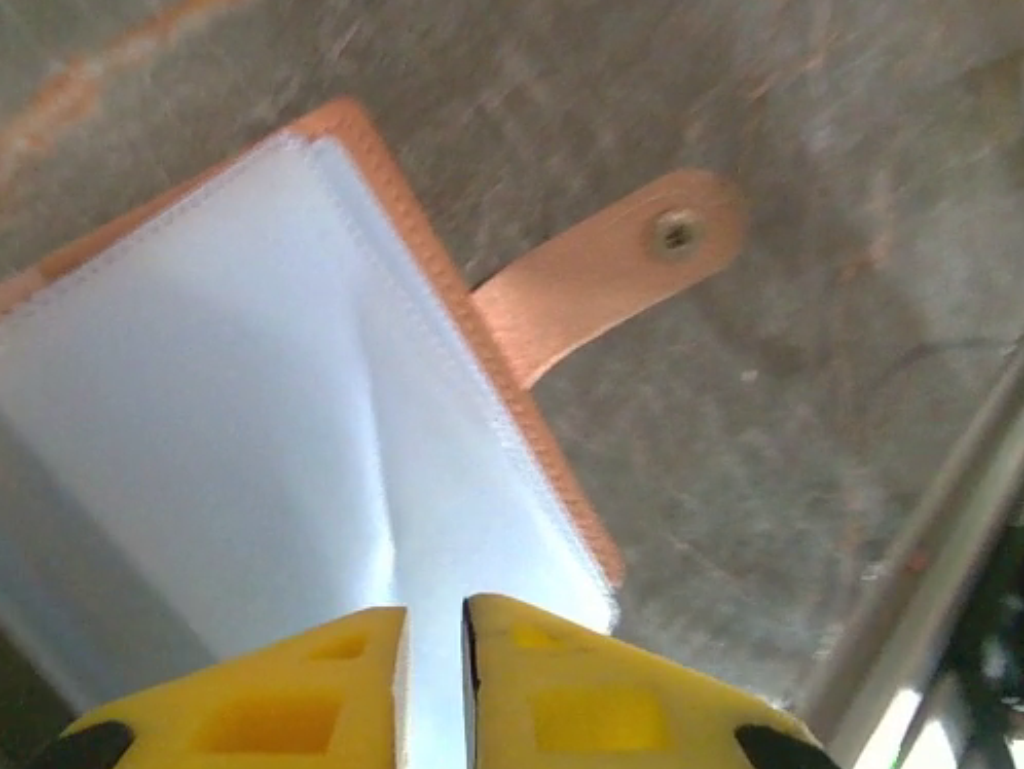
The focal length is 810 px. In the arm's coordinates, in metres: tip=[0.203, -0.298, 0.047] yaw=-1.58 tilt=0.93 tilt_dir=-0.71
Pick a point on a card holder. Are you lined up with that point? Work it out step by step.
Card holder: pixel (253, 401)
Spot straight below the gripper: (308, 617)
Offset right in the image ≈ -0.010 m
Offset up in the image ≈ 0.030 m
Image right, in the arm's axes = (cos(yaw), sin(yaw)) = (cos(-1.58), sin(-1.58)) = (-0.009, -1.000)
Image up, in the arm's axes = (-sin(yaw), cos(yaw)) = (1.000, -0.009)
Move = offset right * image right + offset up * image up = -0.010 * (-0.009, -1.000) + 0.030 * (1.000, -0.009) = (0.030, 0.010) m
Target = tip + move = (0.203, -0.298) + (0.030, 0.010) = (0.233, -0.288) m
Distance to move = sqrt(0.030^2 + 0.010^2) = 0.032 m
Lined up (within 0.02 m)? 0.032 >= 0.02, so no
